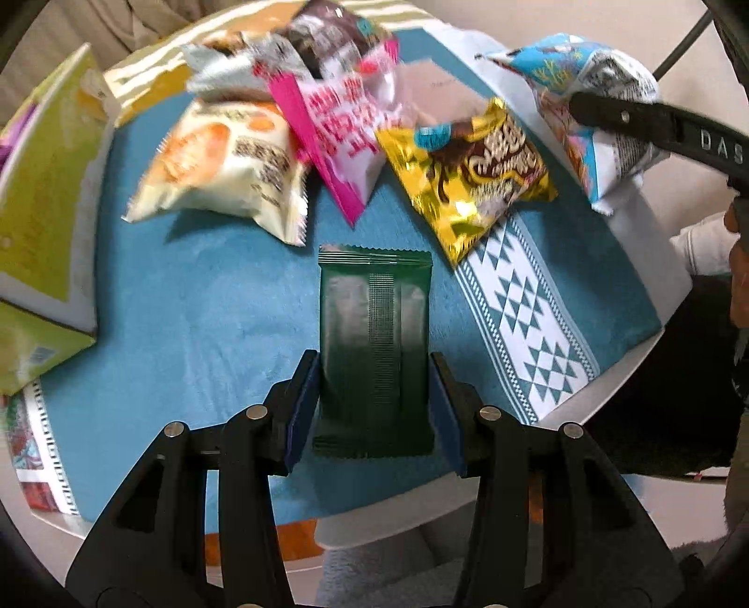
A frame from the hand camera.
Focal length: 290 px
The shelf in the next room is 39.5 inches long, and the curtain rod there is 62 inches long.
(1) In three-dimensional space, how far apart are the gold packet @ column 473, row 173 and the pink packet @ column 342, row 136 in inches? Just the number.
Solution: 3.1
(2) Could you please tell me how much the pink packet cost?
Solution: I can't tell from the photo.
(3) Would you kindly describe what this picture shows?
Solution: A black gripper reaches towards a dark green wrapped bar on a table, with several colourful packets behind it and a yellow-green box to the left.
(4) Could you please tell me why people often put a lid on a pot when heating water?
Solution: A lid keeps heat in, so the water boils faster.
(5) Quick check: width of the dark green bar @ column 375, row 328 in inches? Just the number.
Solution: 1.7
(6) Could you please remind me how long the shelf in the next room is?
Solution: 39.5 inches
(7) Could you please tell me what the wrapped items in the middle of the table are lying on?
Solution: A teal cloth
